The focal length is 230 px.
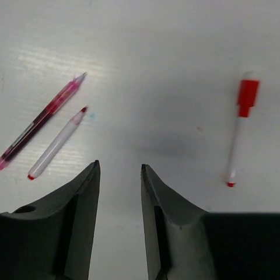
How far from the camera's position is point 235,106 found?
0.735 ft

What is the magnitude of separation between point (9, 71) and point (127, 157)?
5.31 inches

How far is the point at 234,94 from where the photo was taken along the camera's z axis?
222mm

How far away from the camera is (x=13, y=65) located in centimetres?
20.0

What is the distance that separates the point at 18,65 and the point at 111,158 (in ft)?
0.40

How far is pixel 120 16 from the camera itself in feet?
0.65

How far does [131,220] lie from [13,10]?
0.23 m

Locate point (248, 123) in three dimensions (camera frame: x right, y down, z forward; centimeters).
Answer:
(10.7, -1.6, 22.9)

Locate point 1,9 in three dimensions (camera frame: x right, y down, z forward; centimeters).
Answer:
(-11.9, -11.2, 18.9)

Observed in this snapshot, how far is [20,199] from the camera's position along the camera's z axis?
228 millimetres

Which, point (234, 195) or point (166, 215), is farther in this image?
point (234, 195)

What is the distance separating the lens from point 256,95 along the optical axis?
21.7cm

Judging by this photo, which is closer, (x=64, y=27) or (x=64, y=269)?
(x=64, y=269)

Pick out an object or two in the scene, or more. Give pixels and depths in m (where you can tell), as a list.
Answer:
- see-through pink pen (40, 120)
- shorter white pen (57, 143): 0.218 m

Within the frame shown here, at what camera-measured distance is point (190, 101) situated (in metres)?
0.22

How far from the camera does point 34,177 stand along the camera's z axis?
22.4 cm

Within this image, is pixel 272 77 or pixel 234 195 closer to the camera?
pixel 272 77

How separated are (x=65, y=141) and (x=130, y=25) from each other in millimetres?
122
